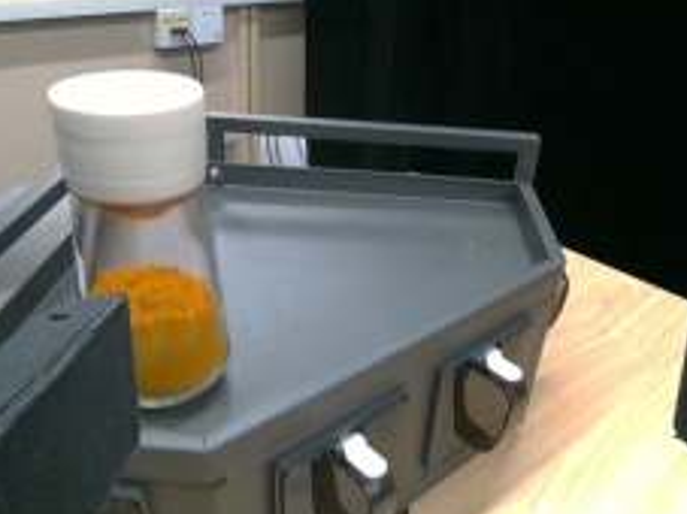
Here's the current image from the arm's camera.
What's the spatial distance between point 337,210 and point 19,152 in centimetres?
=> 145.7 cm.
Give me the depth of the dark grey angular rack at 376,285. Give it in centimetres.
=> 35.7 cm.
